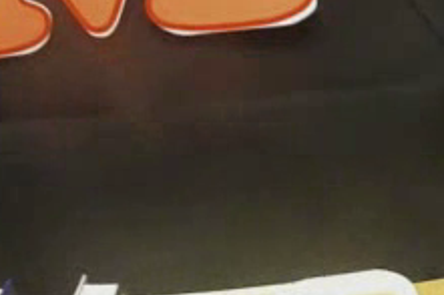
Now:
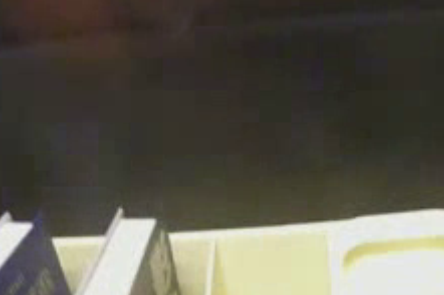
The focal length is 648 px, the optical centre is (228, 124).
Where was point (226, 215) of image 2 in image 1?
[179, 283]
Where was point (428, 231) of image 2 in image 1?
[370, 289]
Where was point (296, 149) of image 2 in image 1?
[242, 219]
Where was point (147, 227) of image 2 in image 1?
[110, 291]
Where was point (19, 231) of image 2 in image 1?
out of view
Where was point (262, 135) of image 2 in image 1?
[209, 206]
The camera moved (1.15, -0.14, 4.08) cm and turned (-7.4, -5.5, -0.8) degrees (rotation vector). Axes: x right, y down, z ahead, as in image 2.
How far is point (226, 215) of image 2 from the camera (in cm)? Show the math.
Match in image 1: (179, 283)
Lens distortion: too large to triangulate
Depth ≈ 70.9 cm
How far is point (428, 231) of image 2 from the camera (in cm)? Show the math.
Match in image 1: (370, 289)
Lens distortion: too large to triangulate
Depth ≈ 43.0 cm
